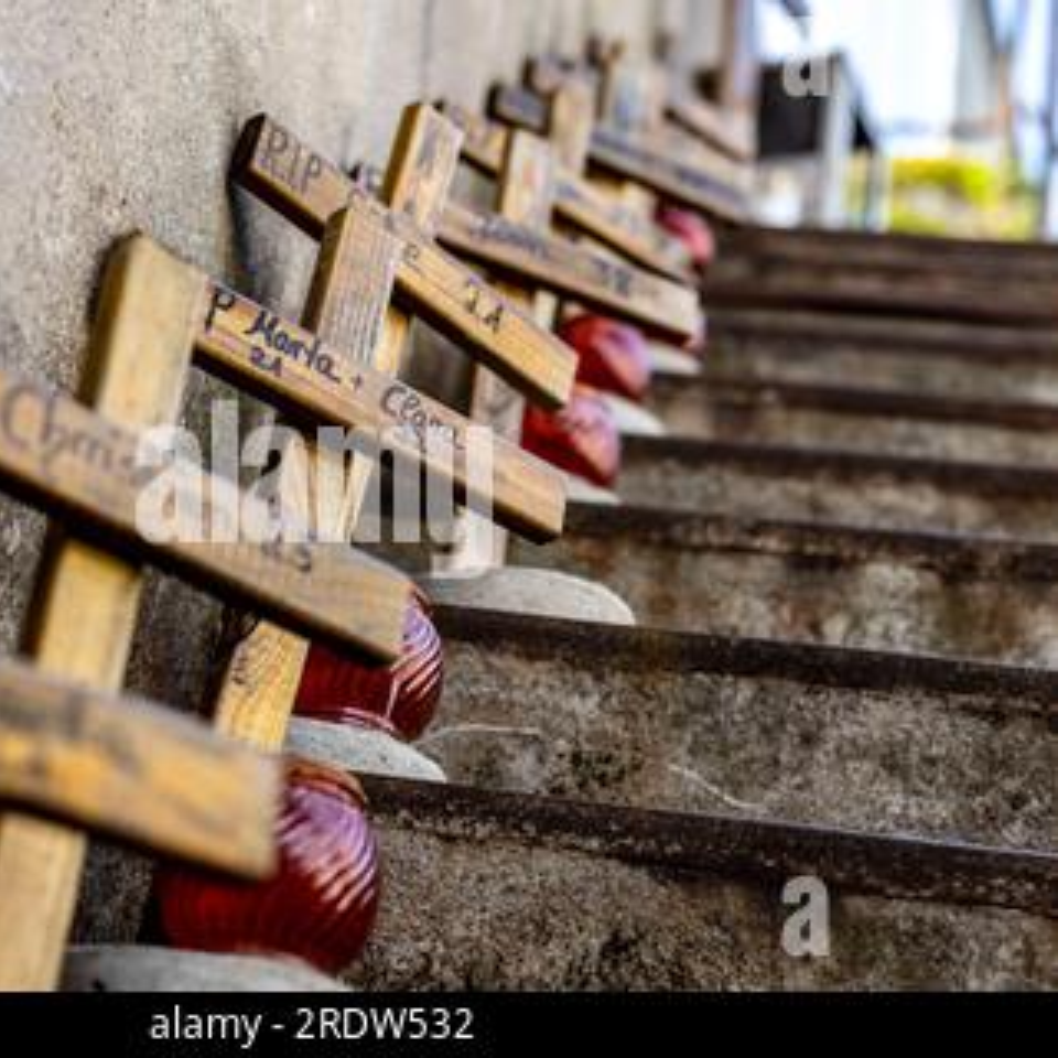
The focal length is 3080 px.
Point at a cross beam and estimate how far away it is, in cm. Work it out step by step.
Pixel: (414, 269)
Opposite edges: (243, 133), (570, 388)
Size in pixels = √((570 − 243)² + (388 − 133)²) = 415 px
Actual size ≈ 23.6 cm
Distance = focal length × actual size / size in pixels = 3080 × 23.6 / 415 = 175.2 cm
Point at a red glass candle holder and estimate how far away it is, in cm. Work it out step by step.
Pixel: (299, 887)
Opposite edges: (176, 947), (371, 831)
Size in pixels = √((371 − 176)² + (947 − 831)²) = 227 px
Actual size ≈ 10.1 cm
Distance = focal length × actual size / size in pixels = 3080 × 10.1 / 227 = 137.0 cm
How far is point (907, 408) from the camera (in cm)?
237.8
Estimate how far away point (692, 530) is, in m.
1.948
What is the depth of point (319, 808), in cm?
138.9
